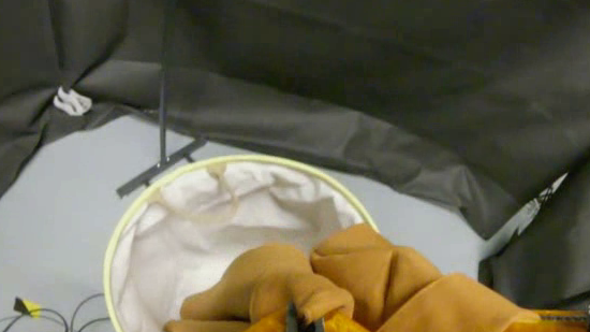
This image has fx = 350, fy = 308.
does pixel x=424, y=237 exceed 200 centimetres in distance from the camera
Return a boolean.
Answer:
false
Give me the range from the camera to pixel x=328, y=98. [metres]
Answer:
I'd say 0.883 metres.
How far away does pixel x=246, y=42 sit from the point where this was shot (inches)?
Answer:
Approximately 30.0 inches.
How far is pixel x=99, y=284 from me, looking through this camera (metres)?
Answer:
I'd say 0.728 metres.
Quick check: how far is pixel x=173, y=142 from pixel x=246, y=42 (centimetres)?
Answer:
Straight line: 43.4 centimetres.
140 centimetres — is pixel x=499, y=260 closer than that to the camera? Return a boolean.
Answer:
true
